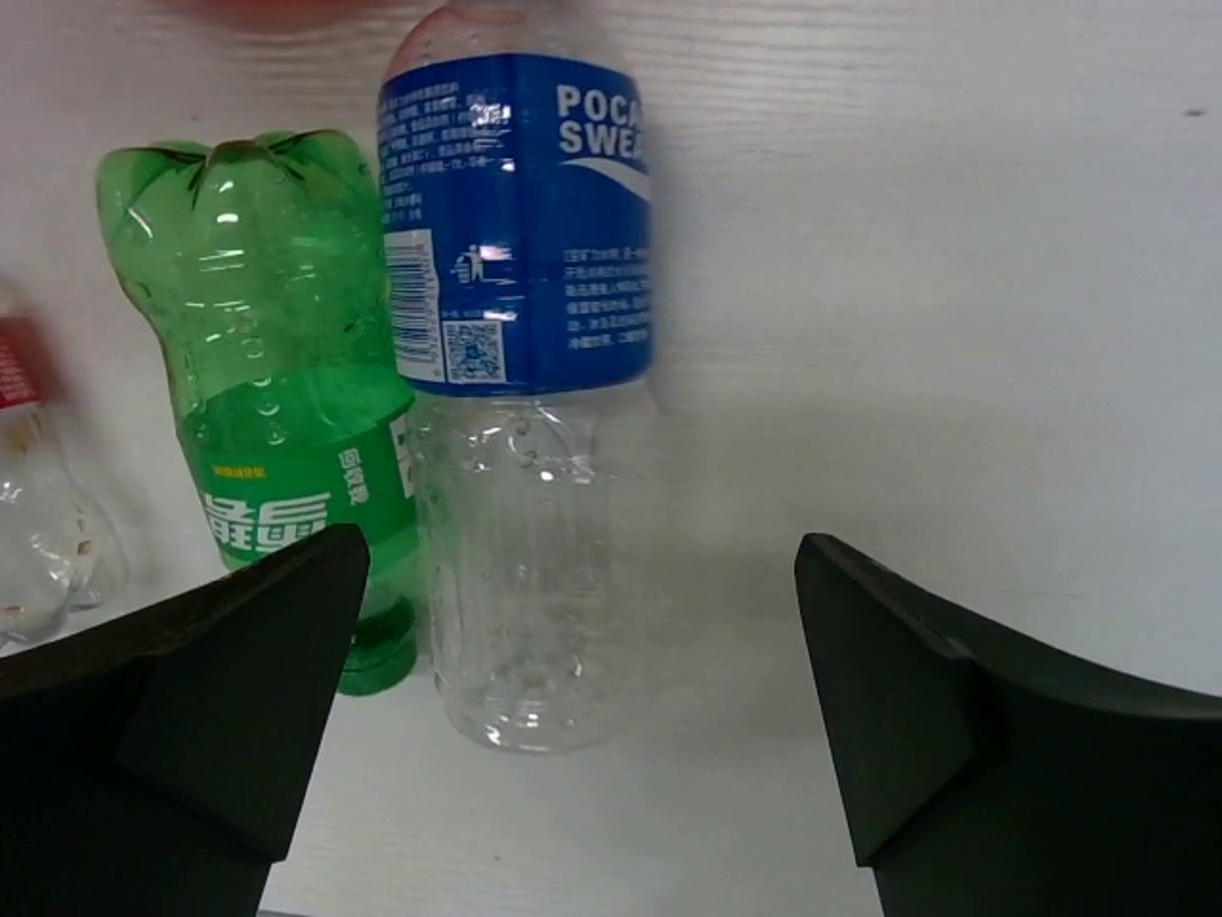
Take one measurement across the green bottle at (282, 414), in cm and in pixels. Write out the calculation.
Real size: about 5.7 cm
Opposite edges: (178, 432), (411, 393)
Size in the image = sqrt((411 - 178)^2 + (432 - 393)^2) = 236 px
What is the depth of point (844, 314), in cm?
21.0
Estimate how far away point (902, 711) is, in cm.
9.9
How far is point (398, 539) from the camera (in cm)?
20.2
